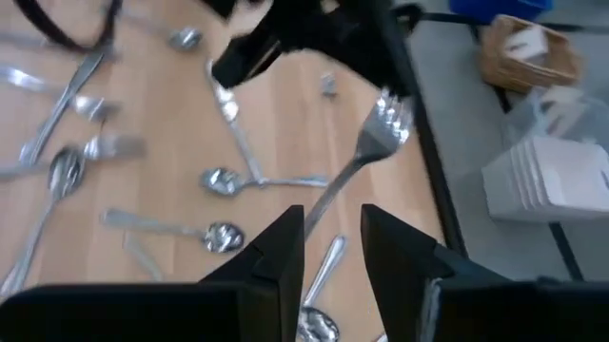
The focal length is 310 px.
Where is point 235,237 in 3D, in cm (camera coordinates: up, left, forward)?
(-8.4, 8.4, 38.4)

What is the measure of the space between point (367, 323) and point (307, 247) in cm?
12.4

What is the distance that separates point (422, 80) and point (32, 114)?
1.770 m

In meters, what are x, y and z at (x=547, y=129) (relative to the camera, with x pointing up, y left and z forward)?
(0.197, -1.223, 1.538)

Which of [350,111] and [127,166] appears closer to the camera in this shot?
[127,166]

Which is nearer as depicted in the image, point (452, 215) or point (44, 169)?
point (44, 169)

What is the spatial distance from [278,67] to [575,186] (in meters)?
1.410

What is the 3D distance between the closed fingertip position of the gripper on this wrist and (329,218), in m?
0.338

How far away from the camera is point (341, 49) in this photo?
18.4 centimetres

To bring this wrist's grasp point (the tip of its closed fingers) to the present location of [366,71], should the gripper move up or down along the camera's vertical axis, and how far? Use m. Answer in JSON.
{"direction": "up", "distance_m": 0.078}

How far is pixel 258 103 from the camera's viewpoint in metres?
0.487

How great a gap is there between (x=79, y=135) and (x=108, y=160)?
0.054 meters

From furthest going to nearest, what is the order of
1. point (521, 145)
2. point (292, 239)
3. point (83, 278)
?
point (521, 145) → point (83, 278) → point (292, 239)

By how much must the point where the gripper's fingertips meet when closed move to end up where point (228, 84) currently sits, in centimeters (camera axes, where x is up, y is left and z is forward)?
(7.7, 6.1, 10.3)

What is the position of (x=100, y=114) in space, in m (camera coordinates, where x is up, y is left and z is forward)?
(0.075, 0.280, 0.425)

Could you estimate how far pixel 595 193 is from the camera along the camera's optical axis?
4.196ft

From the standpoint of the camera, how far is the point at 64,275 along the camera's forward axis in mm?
351

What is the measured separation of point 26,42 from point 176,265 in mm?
393

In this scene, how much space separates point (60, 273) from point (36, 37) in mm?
346

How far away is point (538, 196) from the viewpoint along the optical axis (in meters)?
1.266

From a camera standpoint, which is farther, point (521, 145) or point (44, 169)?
point (521, 145)

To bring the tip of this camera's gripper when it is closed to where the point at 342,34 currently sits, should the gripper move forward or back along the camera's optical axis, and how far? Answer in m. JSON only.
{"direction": "forward", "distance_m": 0.070}

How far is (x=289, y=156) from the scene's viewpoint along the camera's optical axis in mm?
465

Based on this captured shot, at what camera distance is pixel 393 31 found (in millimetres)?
178

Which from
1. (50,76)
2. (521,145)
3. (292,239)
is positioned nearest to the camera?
(292,239)

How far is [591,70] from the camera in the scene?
2110 millimetres

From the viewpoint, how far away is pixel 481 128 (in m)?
1.719
